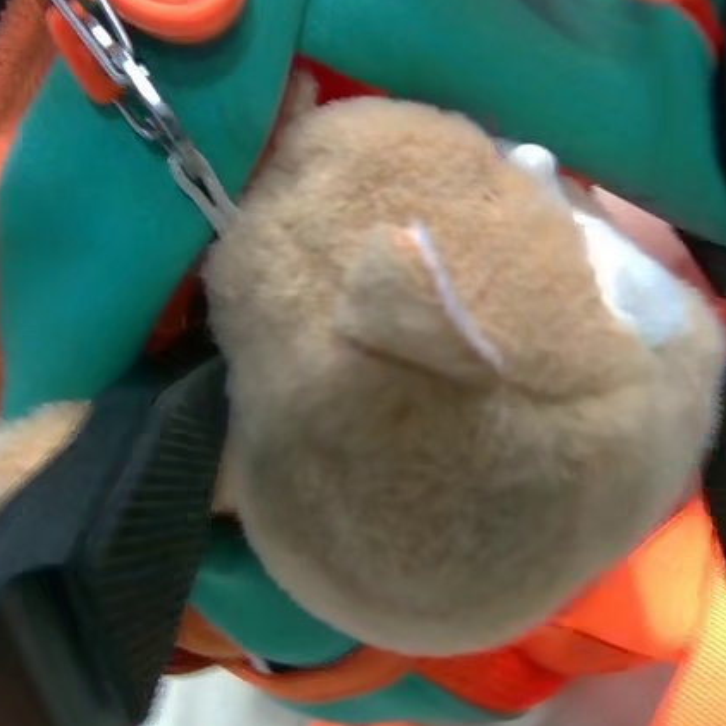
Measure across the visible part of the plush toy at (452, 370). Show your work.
True size ≈ 6.7 cm
Edge pixels: (324, 622), (557, 165)
Size in pixels = √((557 − 324)² + (622 − 165)²) = 513 px
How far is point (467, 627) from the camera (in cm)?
8.3
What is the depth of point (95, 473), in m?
0.067
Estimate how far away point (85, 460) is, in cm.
6.9
